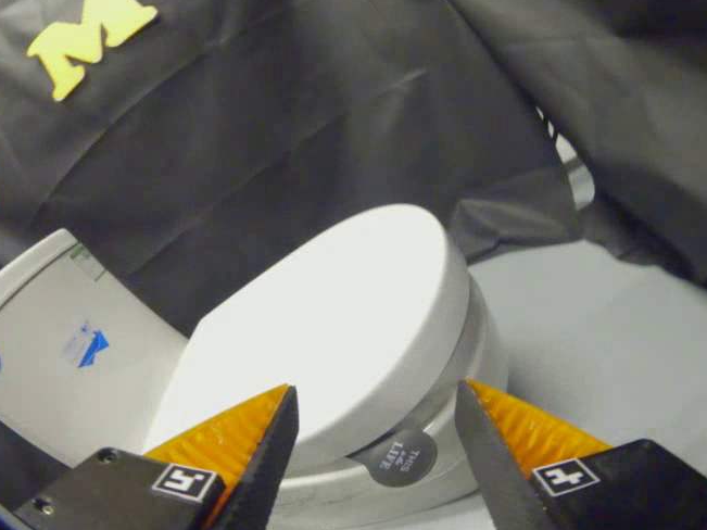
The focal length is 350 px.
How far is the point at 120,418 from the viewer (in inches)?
14.21

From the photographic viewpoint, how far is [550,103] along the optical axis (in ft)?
1.752

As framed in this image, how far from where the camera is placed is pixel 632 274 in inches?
20.81

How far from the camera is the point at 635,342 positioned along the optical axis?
40.9cm

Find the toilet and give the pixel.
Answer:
(54, 365)

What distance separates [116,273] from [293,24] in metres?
1.005

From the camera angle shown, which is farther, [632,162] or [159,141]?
[159,141]

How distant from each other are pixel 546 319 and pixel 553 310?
0.100ft

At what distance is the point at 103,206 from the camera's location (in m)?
0.839

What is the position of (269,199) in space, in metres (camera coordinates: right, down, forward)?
(-0.241, -0.212, 0.965)

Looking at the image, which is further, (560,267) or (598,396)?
(560,267)

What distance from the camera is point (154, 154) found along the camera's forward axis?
81.5 cm

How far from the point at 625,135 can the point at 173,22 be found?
109.7 cm

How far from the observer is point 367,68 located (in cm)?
79.0

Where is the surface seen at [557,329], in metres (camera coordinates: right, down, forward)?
(0.374, 0.143, 0.559)

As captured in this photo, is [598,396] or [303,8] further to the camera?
[303,8]

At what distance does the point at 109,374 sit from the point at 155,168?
2.265ft

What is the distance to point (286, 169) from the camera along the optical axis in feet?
3.061
